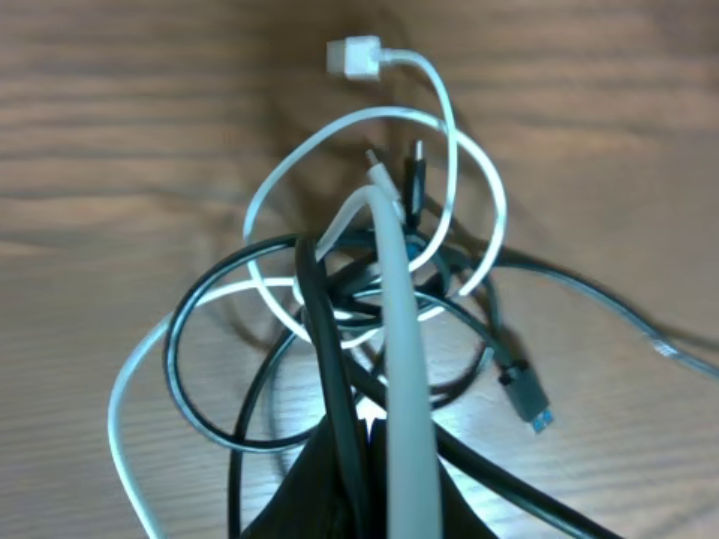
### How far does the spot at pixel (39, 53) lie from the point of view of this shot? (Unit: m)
0.193

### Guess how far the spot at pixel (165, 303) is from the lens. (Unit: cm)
20.9

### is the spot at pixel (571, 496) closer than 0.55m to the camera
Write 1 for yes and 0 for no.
1

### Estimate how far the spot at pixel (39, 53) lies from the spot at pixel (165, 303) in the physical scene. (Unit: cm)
11.0

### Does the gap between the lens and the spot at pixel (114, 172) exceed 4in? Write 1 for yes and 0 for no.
1

